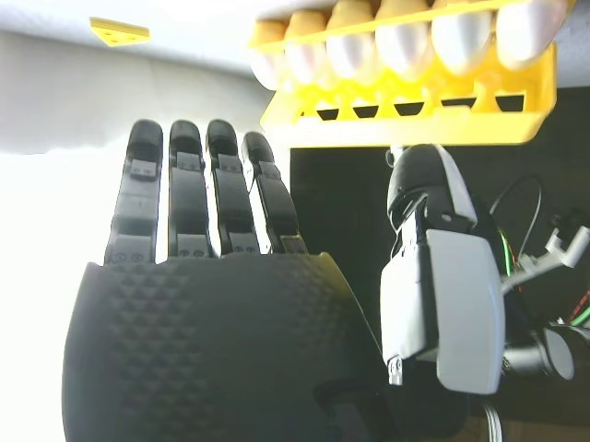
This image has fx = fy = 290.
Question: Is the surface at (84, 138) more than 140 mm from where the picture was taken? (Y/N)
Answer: Y

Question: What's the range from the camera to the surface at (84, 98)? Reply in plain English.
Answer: Seen from the camera, the surface at (84, 98) lies at a depth of 350 mm.

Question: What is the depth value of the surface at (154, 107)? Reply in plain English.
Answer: The depth at the surface at (154, 107) is 405 mm.

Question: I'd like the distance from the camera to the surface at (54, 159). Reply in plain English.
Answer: The camera is separated from the surface at (54, 159) by 333 mm.

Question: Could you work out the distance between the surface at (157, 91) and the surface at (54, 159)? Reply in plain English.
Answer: The direct distance between the surface at (157, 91) and the surface at (54, 159) works out to 162 mm.

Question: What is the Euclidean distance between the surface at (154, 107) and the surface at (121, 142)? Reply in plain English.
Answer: The surface at (154, 107) and the surface at (121, 142) are 71 mm apart.

